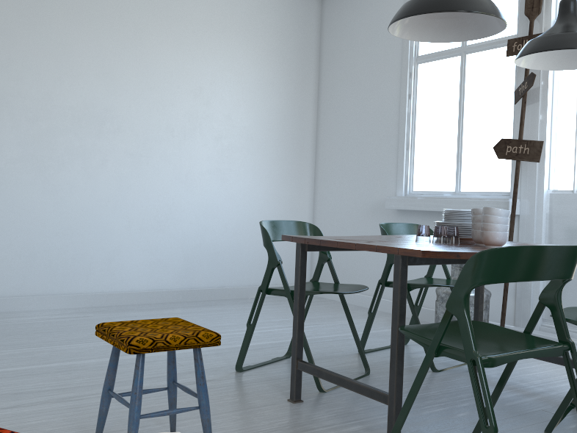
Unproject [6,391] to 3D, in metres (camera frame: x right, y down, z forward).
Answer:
(-1.57, 0.97, 3.59)

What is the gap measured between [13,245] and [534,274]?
16.2ft

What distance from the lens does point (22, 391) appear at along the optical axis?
3.60 m

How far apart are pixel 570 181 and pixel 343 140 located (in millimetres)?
2827

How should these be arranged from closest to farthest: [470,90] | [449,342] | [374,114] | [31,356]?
[449,342]
[31,356]
[470,90]
[374,114]

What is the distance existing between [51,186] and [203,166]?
1666mm

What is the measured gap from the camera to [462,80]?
20.5 ft

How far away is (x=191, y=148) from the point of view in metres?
7.03

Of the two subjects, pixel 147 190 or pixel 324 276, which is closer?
pixel 147 190

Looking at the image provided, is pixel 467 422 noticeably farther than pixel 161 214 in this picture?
No

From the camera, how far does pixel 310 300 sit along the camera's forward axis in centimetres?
462

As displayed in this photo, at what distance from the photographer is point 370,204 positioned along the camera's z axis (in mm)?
7201

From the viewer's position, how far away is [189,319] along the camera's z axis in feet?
19.7

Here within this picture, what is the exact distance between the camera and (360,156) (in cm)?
734

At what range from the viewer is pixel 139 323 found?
284 centimetres

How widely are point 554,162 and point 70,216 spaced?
4.44 m

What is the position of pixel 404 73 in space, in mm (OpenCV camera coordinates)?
(1202, -1492, 6805)

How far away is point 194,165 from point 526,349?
4929 millimetres

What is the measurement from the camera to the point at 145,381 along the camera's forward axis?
3.93 metres

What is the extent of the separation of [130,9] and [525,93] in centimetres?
390

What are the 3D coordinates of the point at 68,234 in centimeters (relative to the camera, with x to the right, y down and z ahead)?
(-215, 18, 629)

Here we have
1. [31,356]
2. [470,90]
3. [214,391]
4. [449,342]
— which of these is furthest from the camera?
[470,90]

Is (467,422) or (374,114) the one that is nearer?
(467,422)
